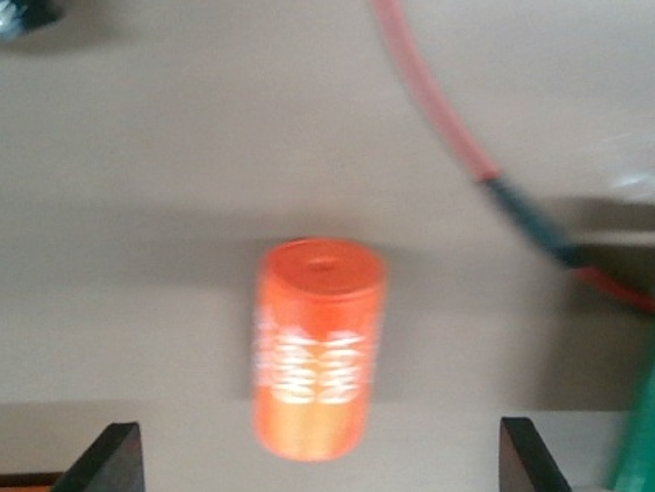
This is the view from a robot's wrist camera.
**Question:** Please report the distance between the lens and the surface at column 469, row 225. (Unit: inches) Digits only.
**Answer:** 10.0

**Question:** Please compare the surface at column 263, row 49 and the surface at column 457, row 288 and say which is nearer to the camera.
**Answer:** surface at column 263, row 49

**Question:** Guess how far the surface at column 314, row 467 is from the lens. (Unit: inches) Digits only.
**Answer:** 12.5

